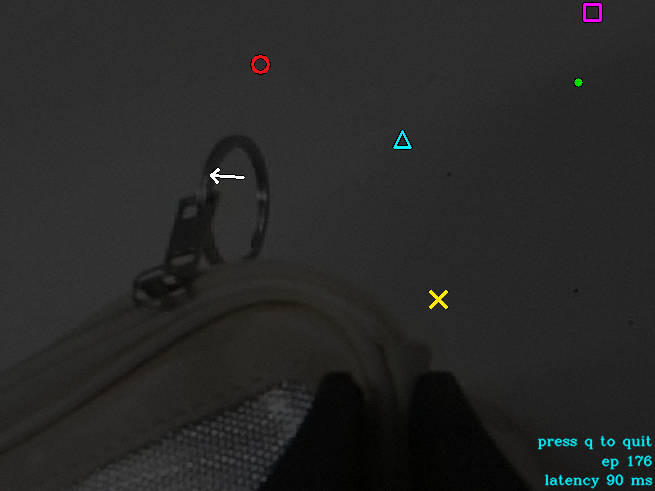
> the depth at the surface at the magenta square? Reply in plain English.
23.5 cm or so.
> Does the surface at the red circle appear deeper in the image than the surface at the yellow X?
Yep.
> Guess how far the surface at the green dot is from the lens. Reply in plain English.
Estimated at 23.1 cm.
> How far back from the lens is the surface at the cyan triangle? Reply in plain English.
Depth: 25.2 cm.
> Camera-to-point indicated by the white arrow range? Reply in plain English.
28.1 cm or so.
